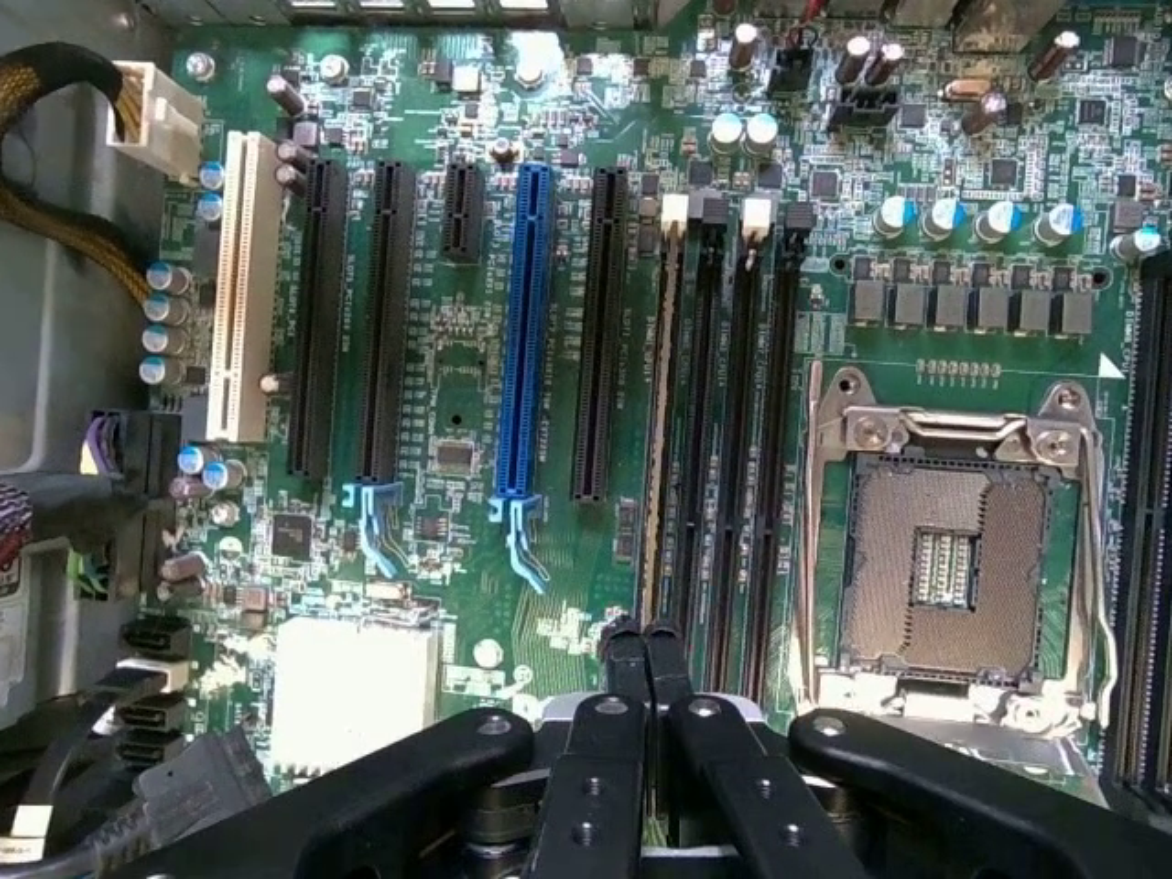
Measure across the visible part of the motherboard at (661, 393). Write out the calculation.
Real size ≈ 27.8 cm
Edges: (153, 389), (1143, 398)
Size in pixels = √((1143 − 153)² + (398 − 389)²) = 990 px
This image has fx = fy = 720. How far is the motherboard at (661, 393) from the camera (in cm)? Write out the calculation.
Distance = focal length × real size ÷ size in pixels = 720 × 27.8 ÷ 990 = 20.2 cm
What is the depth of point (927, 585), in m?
0.192
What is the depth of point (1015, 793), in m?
0.084
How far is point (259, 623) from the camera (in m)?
0.213
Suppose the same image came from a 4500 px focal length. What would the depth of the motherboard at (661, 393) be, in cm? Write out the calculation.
Distance = focal length × real size ÷ size in pixels = 4500 × 27.8 ÷ 990 = 126.4 cm
